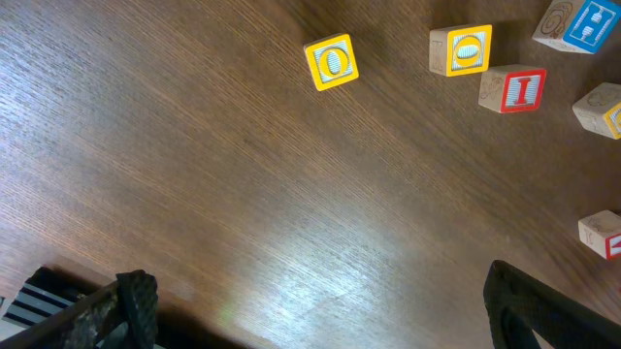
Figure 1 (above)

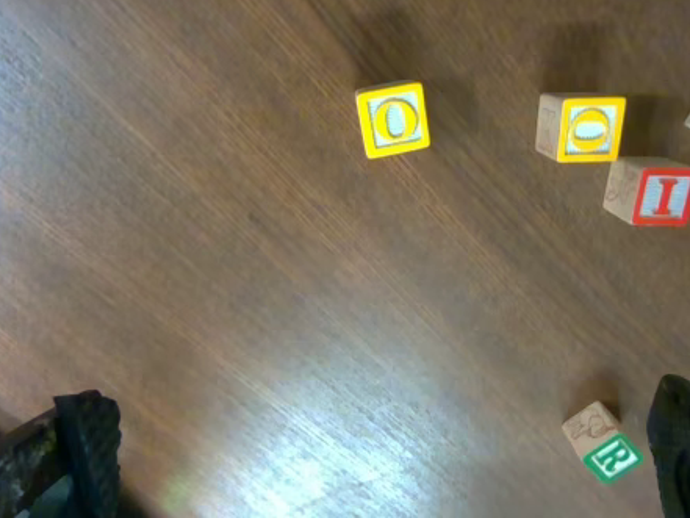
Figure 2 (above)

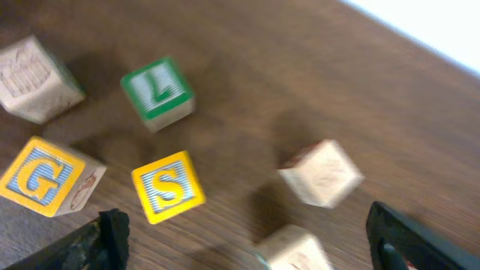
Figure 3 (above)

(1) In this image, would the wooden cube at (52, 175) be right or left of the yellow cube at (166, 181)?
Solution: left
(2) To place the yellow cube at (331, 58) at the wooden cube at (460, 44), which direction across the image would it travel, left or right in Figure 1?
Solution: right
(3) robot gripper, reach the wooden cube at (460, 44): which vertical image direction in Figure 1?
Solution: up
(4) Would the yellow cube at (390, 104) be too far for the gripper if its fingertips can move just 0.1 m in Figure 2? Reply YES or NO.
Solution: YES
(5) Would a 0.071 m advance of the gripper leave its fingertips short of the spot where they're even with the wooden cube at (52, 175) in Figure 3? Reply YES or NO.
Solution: NO
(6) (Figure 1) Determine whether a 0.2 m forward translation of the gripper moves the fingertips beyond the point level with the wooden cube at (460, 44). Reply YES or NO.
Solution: YES
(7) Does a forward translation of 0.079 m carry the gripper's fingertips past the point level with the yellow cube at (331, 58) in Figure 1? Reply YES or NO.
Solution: NO
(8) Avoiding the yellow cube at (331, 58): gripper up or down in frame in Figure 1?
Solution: down
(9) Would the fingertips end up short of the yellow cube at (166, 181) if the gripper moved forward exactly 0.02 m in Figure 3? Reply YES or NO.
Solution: YES
